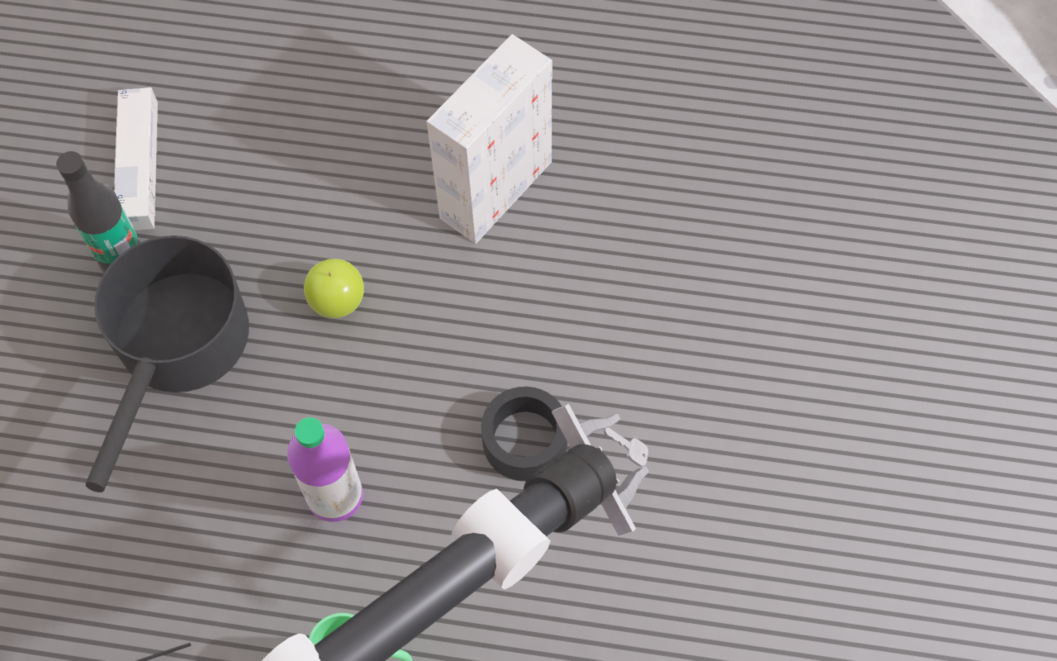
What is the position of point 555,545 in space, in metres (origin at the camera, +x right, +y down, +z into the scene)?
(0.031, 0.251, 1.744)

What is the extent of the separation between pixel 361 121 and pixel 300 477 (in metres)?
0.573

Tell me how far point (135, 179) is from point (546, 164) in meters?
0.532

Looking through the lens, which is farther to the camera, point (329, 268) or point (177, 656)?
point (329, 268)

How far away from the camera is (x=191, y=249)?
6.040 ft

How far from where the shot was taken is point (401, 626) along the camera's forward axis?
1.225m

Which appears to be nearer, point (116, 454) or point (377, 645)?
point (377, 645)

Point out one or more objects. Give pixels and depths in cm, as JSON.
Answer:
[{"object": "key", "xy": [632, 446], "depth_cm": 146.1}]

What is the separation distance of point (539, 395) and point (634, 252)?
25.4 cm

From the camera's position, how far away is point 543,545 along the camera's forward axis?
130.4 centimetres

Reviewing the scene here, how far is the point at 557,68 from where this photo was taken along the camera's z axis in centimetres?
203.1

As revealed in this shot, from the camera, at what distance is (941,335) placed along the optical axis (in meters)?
1.853

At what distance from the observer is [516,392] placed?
1.775 meters

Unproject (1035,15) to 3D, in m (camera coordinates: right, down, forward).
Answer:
(0.695, -0.432, 2.047)

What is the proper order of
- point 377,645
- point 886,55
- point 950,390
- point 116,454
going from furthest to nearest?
point 886,55 → point 950,390 → point 116,454 → point 377,645

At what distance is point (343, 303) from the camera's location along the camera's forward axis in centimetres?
182.6

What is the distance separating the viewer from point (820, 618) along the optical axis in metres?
1.703

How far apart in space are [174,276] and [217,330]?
0.098 metres
